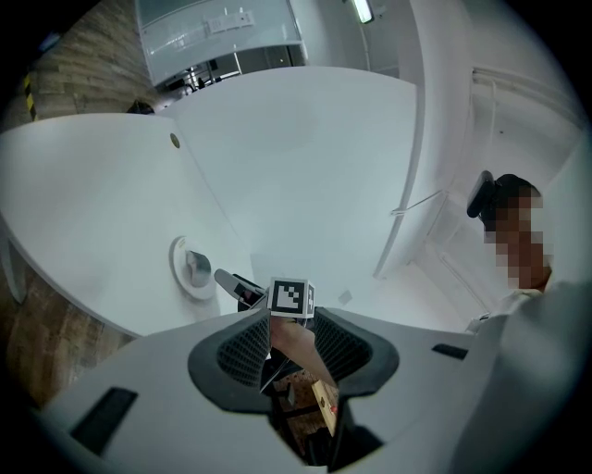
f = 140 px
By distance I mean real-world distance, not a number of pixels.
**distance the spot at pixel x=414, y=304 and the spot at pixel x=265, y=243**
Around 254.1 centimetres, point to point.

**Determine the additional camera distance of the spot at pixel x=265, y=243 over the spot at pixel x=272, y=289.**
I'd say 67.9 centimetres.

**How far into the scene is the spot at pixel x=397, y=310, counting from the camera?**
Roughly 177.9 centimetres.

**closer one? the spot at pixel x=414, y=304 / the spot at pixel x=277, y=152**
The spot at pixel x=277, y=152 is nearer the lens.

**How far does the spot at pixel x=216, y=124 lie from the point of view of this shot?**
Roughly 42.7 centimetres from the viewpoint.

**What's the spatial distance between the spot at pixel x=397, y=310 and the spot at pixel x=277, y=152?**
That's roughly 257.4 centimetres.

